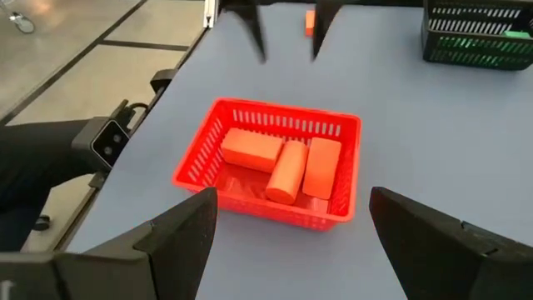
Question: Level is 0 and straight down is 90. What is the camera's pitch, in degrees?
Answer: 52

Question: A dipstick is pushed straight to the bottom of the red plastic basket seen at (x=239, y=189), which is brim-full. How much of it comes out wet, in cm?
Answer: 5.5

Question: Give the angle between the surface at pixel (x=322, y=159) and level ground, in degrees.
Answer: 33

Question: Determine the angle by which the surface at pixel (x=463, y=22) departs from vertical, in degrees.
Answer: 27

